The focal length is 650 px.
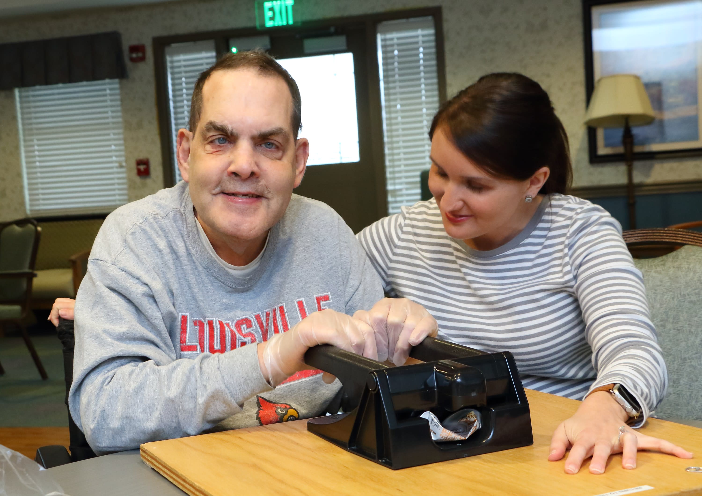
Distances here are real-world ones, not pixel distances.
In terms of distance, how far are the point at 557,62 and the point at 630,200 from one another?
1338mm

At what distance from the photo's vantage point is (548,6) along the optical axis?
5.47m

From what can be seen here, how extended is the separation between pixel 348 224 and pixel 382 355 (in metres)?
5.26

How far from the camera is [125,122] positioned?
250 inches

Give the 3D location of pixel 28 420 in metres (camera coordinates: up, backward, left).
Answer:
(-0.94, -3.52, 1.76)

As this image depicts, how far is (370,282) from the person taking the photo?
133 centimetres

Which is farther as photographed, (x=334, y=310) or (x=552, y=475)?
(x=334, y=310)

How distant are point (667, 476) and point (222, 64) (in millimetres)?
937

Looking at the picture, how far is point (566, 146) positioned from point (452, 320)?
488mm

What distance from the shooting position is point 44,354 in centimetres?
520

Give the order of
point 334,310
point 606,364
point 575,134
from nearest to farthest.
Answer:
point 606,364
point 334,310
point 575,134

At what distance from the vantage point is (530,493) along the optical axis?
0.66 meters

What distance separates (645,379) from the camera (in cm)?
95

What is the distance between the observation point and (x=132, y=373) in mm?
955

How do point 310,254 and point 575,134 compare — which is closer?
point 310,254

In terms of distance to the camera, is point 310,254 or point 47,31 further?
point 47,31

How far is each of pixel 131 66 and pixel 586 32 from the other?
420 cm

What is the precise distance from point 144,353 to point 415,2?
530 cm

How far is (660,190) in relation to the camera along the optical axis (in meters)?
5.32

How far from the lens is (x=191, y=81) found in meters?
6.17

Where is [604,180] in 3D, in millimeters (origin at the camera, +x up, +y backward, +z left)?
(575, -5461, -2139)

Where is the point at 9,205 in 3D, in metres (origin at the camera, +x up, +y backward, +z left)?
(0.45, -6.73, 3.56)

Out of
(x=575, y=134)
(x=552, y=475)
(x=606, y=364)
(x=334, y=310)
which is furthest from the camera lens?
(x=575, y=134)
